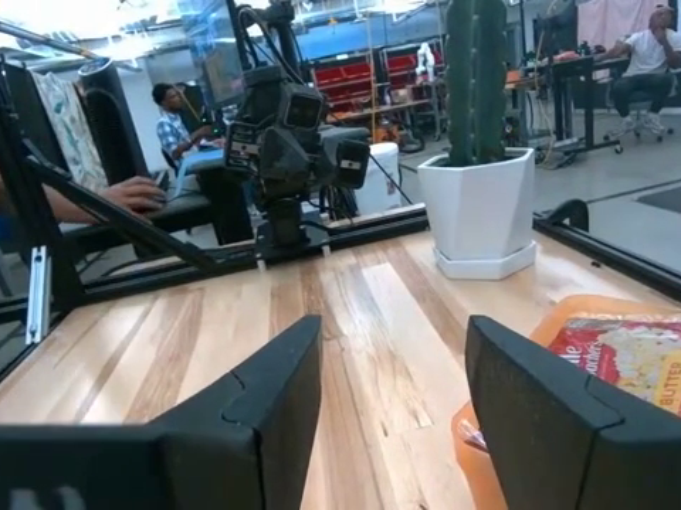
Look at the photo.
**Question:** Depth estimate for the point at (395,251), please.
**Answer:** The distance from the camera to the point at (395,251) is 71.6 cm.

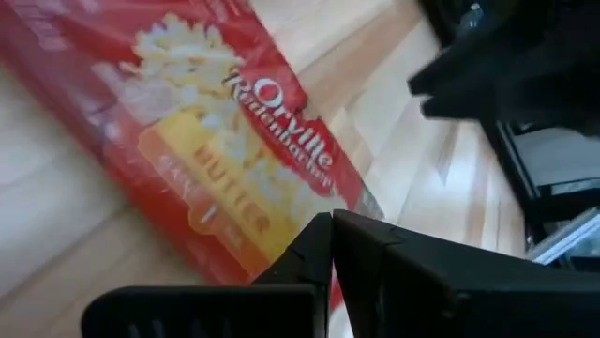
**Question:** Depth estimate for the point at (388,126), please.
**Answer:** The distance from the camera to the point at (388,126) is 24.5 cm.

